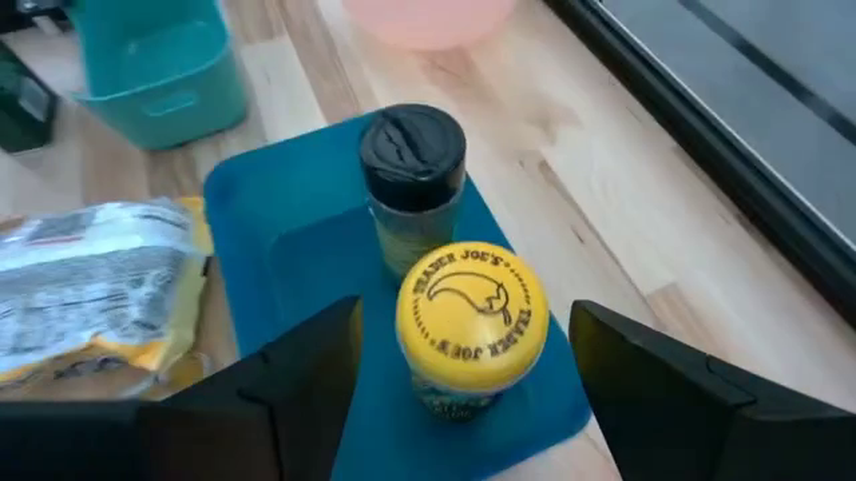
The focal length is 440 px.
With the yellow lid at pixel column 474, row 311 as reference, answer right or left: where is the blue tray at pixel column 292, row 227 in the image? left
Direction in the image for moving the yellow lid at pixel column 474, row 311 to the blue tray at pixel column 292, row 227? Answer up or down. up
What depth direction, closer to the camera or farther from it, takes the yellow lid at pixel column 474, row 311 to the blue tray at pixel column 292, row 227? farther
